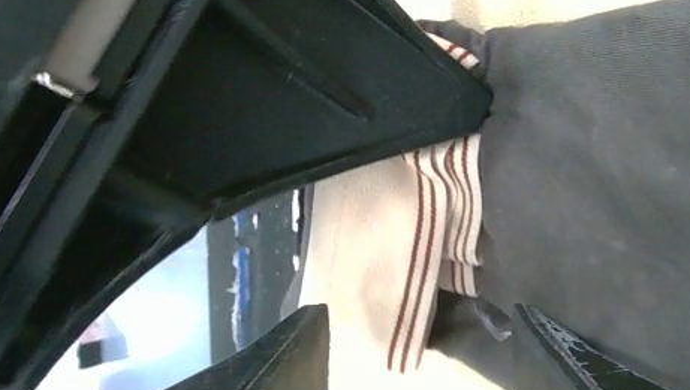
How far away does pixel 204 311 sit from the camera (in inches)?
15.96

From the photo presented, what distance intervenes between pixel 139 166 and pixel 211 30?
29 millimetres

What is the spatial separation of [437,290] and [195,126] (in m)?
0.09

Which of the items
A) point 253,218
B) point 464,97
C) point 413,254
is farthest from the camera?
point 253,218

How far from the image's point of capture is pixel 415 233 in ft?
0.61

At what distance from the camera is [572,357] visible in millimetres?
101

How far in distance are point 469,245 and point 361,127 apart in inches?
2.02

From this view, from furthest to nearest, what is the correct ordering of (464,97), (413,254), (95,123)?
(413,254) → (464,97) → (95,123)

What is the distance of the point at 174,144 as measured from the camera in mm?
130

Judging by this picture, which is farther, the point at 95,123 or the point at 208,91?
the point at 208,91

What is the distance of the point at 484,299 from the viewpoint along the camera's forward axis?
0.587 feet

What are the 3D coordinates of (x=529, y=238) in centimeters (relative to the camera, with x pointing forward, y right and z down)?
(16.0, 4.6, 1.1)

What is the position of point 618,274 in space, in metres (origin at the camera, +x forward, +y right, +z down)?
(0.137, 0.060, 0.017)

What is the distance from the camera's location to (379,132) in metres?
0.15

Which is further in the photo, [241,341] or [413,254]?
[241,341]

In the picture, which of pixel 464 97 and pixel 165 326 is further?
pixel 165 326

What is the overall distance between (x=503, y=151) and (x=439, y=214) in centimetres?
2.6

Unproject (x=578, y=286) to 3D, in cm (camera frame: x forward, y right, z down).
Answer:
(14.7, 5.4, 2.1)

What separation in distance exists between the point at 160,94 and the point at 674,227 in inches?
4.06

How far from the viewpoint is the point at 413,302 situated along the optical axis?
7.43 inches

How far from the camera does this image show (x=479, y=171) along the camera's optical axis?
17.3cm

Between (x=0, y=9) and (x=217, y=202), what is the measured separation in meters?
0.05

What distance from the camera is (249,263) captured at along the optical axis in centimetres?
33.9
